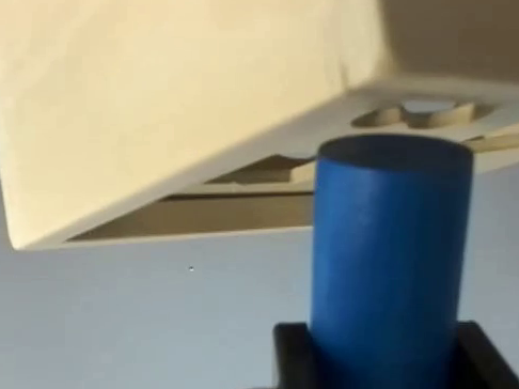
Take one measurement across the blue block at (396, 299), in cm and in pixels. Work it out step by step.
True span ~ 2.8 cm
Edge pixels: (310, 292), (458, 304)
Apparent span = sqrt((458 - 310)**2 + (304 - 292)**2) = 148 px
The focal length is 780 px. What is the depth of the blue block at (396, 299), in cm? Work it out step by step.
Depth = focal length * true span / apparent span = 780 * 2.8 / 148 = 14.8 cm
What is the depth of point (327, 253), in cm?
14.6
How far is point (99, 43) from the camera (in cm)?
15.7
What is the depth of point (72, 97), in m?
0.170
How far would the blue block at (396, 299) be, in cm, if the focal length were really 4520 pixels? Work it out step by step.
Depth = focal length * true span / apparent span = 4520 * 2.8 / 148 = 85.5 cm
